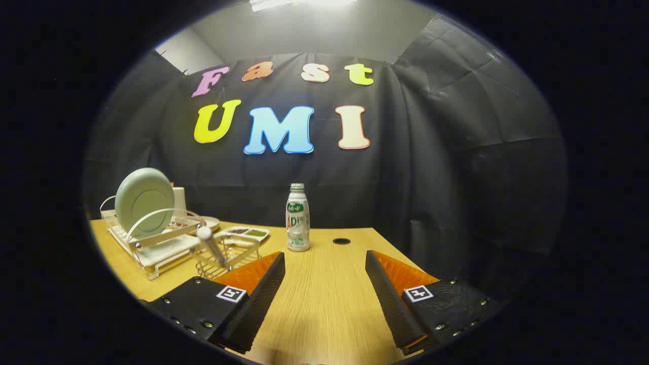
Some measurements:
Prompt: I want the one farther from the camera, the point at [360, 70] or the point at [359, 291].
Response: Comparing how far the point at [360, 70] and the point at [359, 291] are from the camera, the farther is the point at [360, 70].

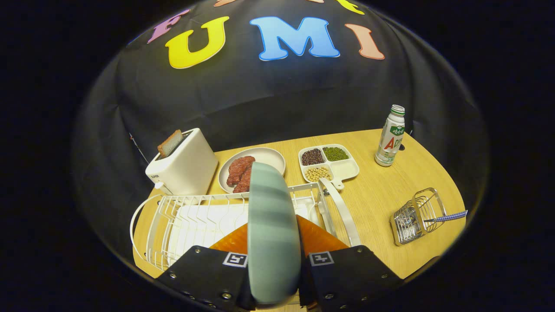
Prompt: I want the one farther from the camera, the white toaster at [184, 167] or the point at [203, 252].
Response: Comparing how far the white toaster at [184, 167] and the point at [203, 252] are from the camera, the farther is the white toaster at [184, 167].

